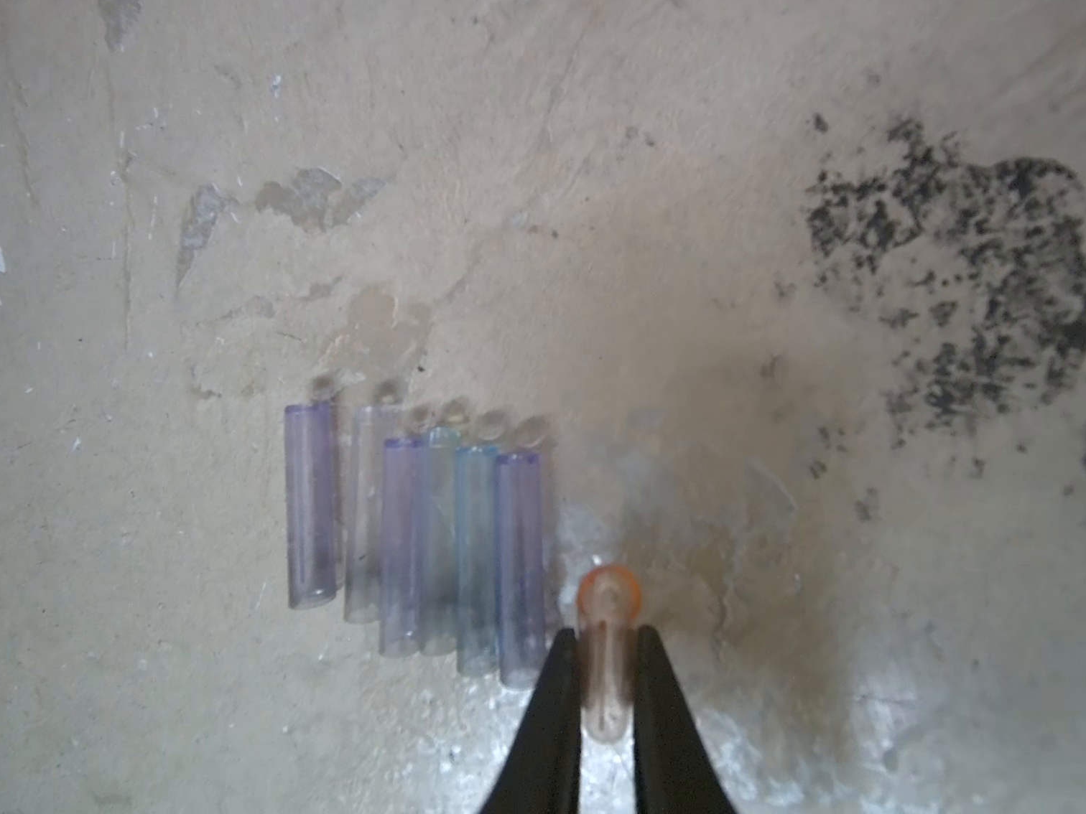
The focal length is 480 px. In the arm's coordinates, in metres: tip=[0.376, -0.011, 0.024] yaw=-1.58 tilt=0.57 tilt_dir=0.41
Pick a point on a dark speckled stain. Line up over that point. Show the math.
Dark speckled stain: pixel (961, 273)
Spot straight below the gripper: (608, 649)
Error right in the image ≈ 0.067 m
Error up in the image ≈ 0.071 m
Image right, in the arm's axes = (cos(yaw), sin(yaw)) = (cos(-1.58), sin(-1.58)) = (-0.009, -1.000)
Image up, in the arm's axes = (-sin(yaw), cos(yaw)) = (1.000, -0.009)
Move = error right · image right + error up · image up = 0.067 · (-0.009, -1.000) + 0.071 · (1.000, -0.009) = (0.070, -0.068) m
New position = tip + move = (0.376, -0.011) + (0.070, -0.068) = (0.446, -0.079) m
Distance to move = √(0.070² + (-0.068)²) = 0.098 m
Lined up before the move (within 0.02 m)? 0.098 ≥ 0.02, so no
